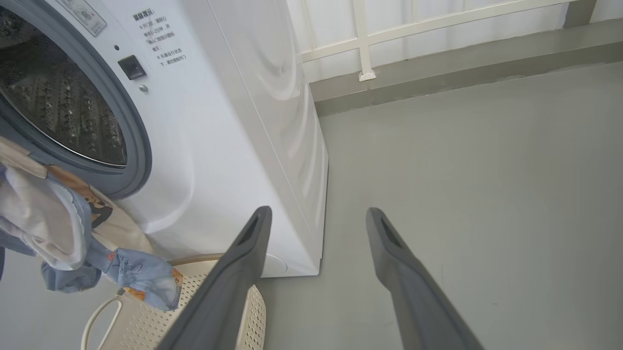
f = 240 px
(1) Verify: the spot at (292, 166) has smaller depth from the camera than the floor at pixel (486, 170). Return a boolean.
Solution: True
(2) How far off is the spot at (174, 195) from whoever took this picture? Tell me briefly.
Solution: I'd say 371 millimetres.
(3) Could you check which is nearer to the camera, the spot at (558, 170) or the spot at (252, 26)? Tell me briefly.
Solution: The spot at (252, 26) is closer to the camera.
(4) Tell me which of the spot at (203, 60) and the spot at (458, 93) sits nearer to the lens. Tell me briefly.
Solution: The spot at (203, 60), I think.
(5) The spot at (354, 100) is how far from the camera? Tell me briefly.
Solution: It's about 957 millimetres away.
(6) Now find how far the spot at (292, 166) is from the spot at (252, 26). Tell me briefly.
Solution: Somewhere around 211 millimetres.
